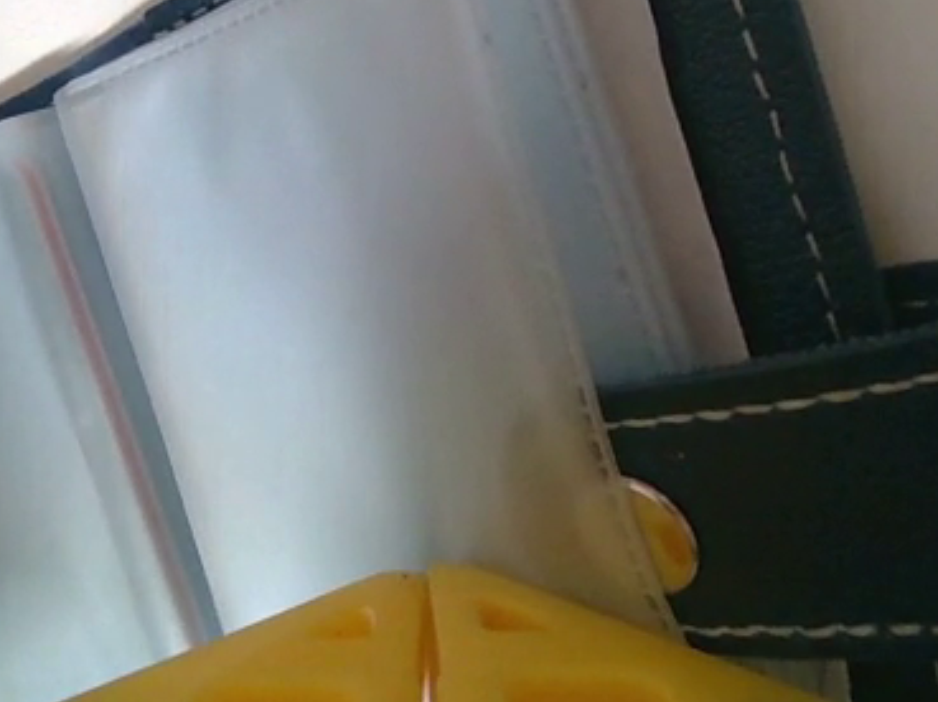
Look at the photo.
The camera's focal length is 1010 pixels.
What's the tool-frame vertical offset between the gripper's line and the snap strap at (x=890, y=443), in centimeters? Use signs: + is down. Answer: -3.2
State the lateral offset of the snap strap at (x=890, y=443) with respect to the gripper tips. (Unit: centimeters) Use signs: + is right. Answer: +3.0
